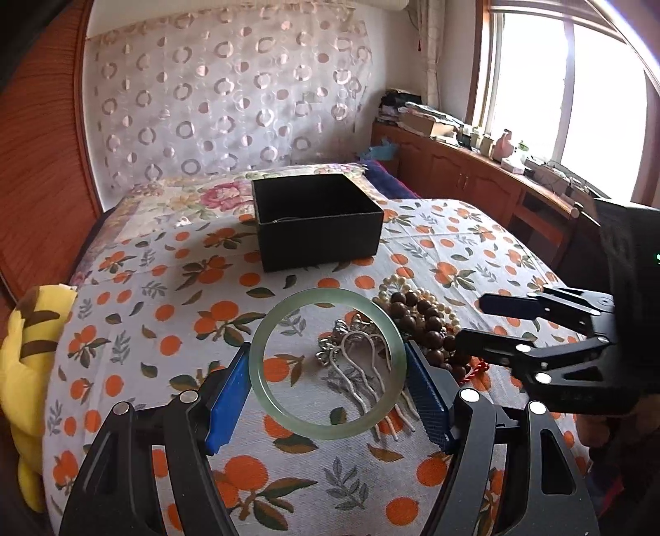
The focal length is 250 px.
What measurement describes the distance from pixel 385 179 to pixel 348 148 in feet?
3.367

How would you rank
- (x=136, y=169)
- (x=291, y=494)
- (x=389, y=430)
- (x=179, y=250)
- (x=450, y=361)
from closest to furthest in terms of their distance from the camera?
1. (x=291, y=494)
2. (x=389, y=430)
3. (x=450, y=361)
4. (x=179, y=250)
5. (x=136, y=169)

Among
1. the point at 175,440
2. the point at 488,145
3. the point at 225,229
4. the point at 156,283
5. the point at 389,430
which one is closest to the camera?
the point at 175,440

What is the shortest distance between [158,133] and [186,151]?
29.7 cm

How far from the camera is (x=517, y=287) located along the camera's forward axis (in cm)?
26.6

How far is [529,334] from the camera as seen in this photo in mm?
208

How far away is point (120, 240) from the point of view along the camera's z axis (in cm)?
64.0

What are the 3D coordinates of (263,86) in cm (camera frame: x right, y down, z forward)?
(-50.5, -148.4, 147.9)

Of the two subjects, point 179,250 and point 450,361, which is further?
point 179,250

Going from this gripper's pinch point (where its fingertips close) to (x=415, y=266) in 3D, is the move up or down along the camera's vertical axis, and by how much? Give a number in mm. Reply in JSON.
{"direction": "up", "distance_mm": 51}

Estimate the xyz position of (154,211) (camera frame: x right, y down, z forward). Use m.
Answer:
(-0.745, -0.293, 0.867)

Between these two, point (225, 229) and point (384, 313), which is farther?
point (225, 229)

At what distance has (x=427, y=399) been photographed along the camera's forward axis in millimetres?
81

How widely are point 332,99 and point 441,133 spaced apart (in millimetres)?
924

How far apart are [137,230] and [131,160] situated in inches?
52.40

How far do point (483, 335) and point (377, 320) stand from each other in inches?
3.00

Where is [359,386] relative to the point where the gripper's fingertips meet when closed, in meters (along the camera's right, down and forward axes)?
(0.021, 0.041, 0.039)

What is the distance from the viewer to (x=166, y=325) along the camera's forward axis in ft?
0.632

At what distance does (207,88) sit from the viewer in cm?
131.5

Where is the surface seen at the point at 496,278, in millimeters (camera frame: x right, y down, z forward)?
(215, -3, 276)

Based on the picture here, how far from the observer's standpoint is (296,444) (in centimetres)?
13.5

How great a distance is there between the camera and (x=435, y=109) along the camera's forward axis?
5.422ft

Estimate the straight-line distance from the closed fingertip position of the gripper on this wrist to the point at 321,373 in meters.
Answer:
0.057

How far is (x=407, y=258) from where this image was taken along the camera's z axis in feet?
0.952

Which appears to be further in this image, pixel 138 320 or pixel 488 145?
pixel 488 145

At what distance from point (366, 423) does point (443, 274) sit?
216mm

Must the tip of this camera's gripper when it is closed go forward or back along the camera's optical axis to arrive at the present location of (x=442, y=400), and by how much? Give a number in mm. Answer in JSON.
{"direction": "back", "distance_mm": 59}
